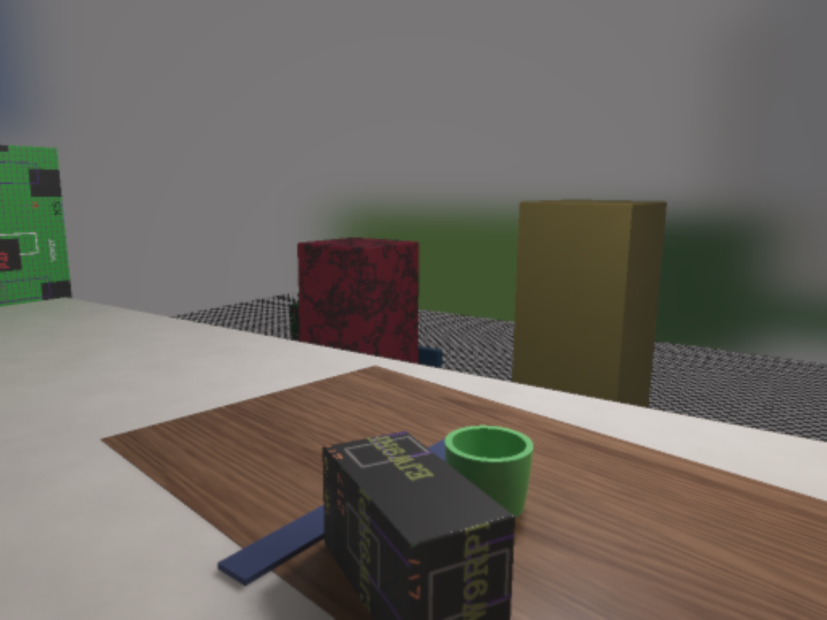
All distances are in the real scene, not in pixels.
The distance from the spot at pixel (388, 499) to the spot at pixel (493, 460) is 11.1 centimetres.
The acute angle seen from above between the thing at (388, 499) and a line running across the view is 63°.
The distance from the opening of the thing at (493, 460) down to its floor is 4.0 centimetres.
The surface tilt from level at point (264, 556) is 1°.
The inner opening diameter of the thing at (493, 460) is 5.2 centimetres.
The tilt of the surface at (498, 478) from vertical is 4°.
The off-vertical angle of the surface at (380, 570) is 0°.
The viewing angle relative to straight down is 79°.
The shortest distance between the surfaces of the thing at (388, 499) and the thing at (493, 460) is 3.3 centimetres.
